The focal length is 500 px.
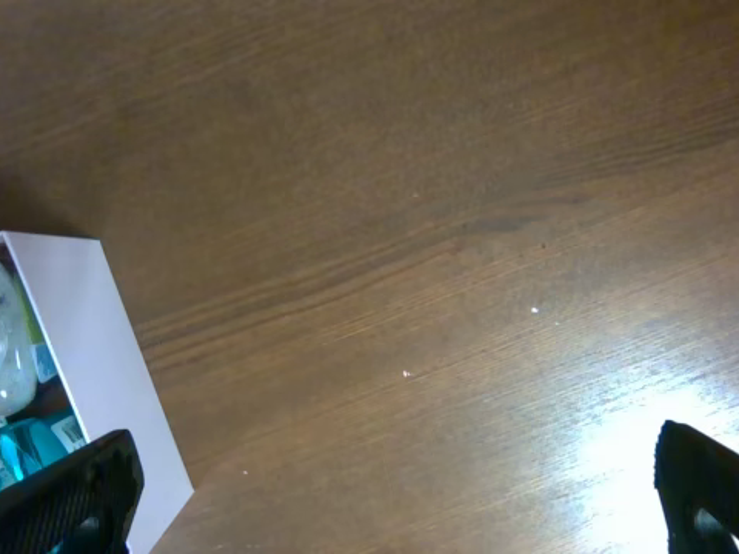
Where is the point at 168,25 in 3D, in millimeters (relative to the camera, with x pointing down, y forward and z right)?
(-175, 346, -139)

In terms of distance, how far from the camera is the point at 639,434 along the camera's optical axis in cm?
35.8

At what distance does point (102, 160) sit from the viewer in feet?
1.141

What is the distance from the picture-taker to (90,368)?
285 mm

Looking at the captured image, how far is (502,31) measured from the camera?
34.9 centimetres

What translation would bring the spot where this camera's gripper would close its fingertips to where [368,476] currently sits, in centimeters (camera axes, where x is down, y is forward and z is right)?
(10.8, 26.2, -0.2)

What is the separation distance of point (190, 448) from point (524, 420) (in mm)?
238

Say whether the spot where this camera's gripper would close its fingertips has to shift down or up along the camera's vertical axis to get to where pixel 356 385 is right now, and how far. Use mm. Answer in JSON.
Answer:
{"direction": "down", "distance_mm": 42}

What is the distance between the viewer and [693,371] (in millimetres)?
357

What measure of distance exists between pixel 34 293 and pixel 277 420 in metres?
0.171

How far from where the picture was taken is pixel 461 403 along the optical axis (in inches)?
14.01

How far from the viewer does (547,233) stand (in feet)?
1.159

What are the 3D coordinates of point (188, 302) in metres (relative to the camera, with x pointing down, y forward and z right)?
(0.018, 0.351, -0.126)

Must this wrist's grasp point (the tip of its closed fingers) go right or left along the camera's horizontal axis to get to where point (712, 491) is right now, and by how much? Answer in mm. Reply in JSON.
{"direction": "right", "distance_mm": 52}

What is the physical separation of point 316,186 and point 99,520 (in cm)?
28.5

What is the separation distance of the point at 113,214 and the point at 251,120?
11.6cm

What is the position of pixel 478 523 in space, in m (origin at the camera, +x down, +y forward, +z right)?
(0.179, 0.359, 0.079)

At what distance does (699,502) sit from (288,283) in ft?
0.969

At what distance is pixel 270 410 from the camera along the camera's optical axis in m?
0.354

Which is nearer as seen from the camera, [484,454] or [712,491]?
[712,491]

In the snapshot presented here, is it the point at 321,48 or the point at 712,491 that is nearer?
the point at 712,491

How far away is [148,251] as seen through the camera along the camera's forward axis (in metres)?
0.350

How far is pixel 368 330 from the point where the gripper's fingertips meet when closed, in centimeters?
25.9

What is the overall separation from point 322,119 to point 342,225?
75 millimetres
